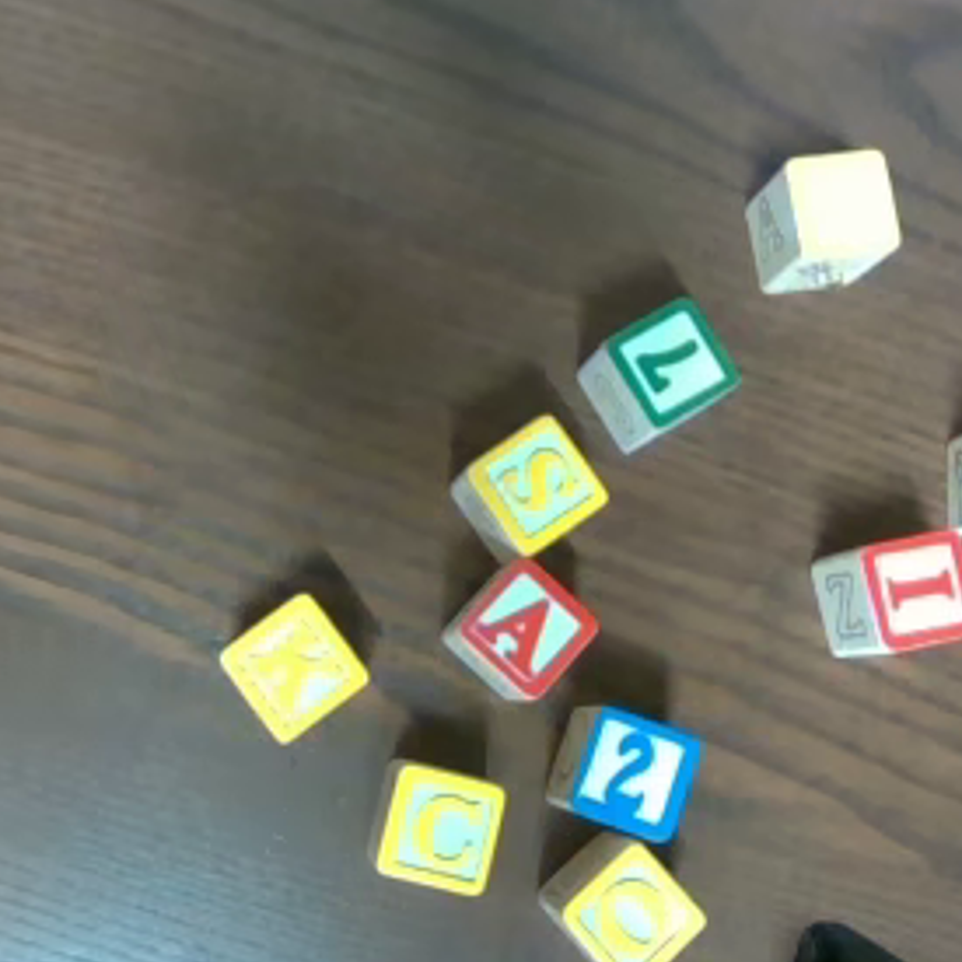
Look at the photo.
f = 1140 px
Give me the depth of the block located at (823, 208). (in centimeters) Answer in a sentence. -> From the viewpoint of this photo, the block located at (823, 208) is 32.7 centimeters away.
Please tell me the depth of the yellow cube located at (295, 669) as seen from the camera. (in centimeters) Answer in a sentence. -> The yellow cube located at (295, 669) appears at a camera distance of 30.5 centimeters.
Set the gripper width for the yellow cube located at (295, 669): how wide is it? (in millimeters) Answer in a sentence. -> A grasp on the yellow cube located at (295, 669) requires a jaw opening of about 30 millimeters.
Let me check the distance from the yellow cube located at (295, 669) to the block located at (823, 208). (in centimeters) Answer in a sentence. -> The estimated distance from the block located at (823, 208) to the yellow cube located at (295, 669) is 20.2 centimeters.
